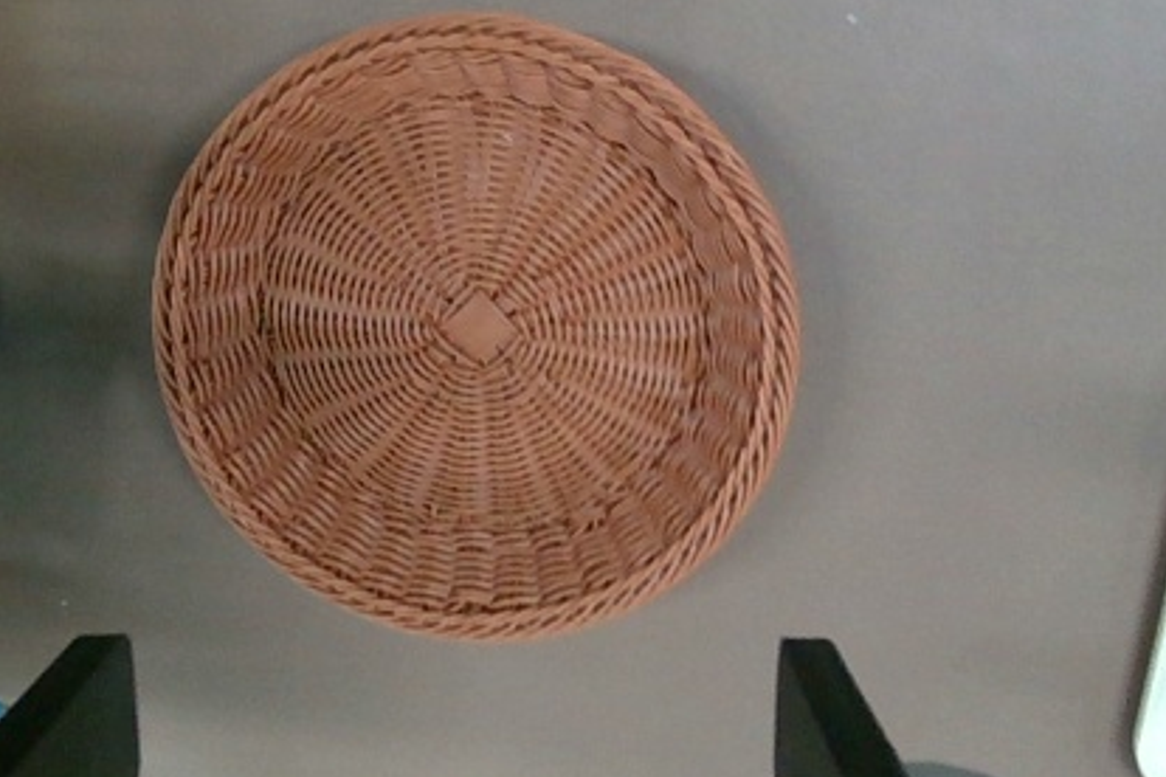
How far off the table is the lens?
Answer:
52.0 cm
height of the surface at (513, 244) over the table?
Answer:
1.8 cm
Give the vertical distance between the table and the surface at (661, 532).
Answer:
4.3 cm
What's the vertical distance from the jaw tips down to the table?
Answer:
37.7 cm
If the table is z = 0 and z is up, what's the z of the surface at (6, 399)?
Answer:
0.0 cm
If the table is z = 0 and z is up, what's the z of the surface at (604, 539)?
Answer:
3.1 cm
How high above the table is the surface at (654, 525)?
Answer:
3.8 cm
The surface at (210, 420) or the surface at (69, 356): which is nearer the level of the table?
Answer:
The surface at (69, 356)
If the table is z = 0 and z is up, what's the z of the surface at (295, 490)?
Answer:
3.4 cm
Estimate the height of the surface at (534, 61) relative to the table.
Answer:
5.2 cm
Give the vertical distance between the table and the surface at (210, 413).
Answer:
4.6 cm
